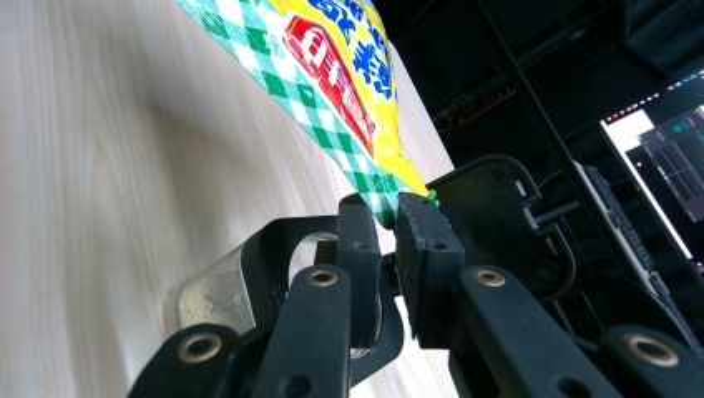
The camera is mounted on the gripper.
[request] Is pixel [626, 108] or pixel [25, 98] the nearer one?
[A] pixel [626, 108]
[B] pixel [25, 98]
[reply] B
[request] If you measured straight from pixel [673, 271] to pixel [570, 83] with a ruler, what would you get?
[A] 206.2 cm
[B] 945.6 cm
[C] 441.5 cm
[D] 96.3 cm
[reply] D
[request] I'm trying to figure out if pixel [87, 93] or pixel [570, 83] is closer to the camera. Which?
[A] pixel [87, 93]
[B] pixel [570, 83]
[reply] A
[request] Find the depth of pixel [673, 271].
[A] 240.5 cm
[B] 61.9 cm
[C] 153.0 cm
[D] 97.3 cm
[reply] C
[request] Distance of pixel [60, 377] from camera < 20 cm?
[A] No
[B] Yes
[reply] B
[request] Estimate the distance between the camera and pixel [62, 223].
[A] 16.8 cm
[B] 9.5 cm
[reply] A
